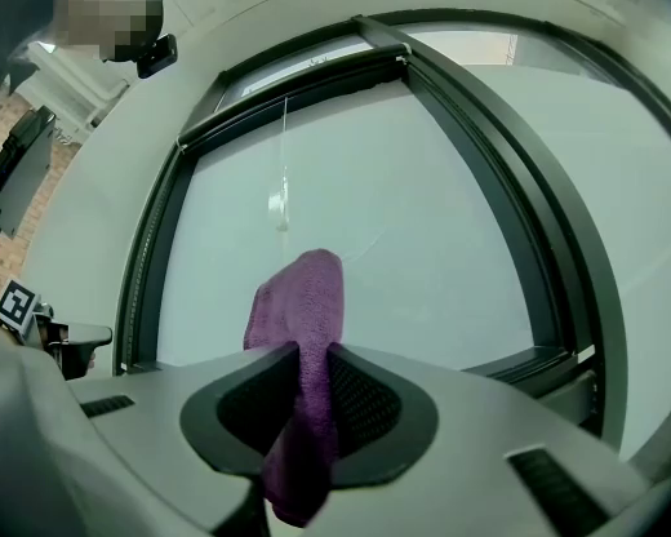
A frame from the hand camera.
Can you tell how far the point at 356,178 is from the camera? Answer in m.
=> ~0.382m
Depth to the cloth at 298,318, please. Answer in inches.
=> ~4.5in
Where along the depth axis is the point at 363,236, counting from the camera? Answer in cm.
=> ~34.6cm
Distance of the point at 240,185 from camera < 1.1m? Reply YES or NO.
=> YES
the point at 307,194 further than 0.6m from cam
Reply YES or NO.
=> NO
